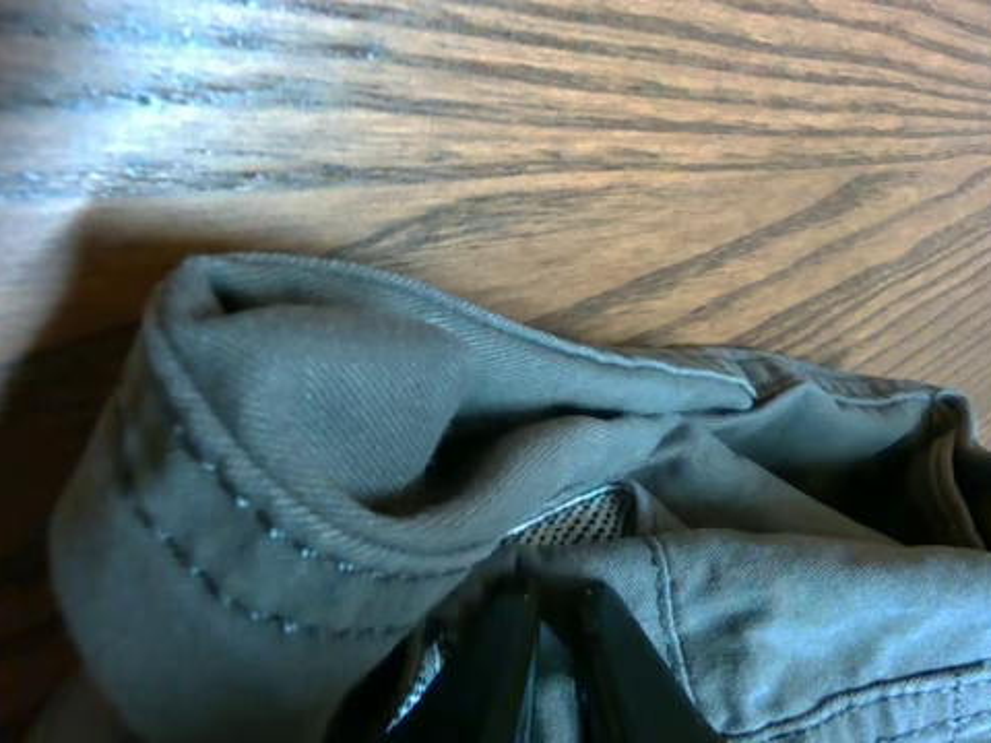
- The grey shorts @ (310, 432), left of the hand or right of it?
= left
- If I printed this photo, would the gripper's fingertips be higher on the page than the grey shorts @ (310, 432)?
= no
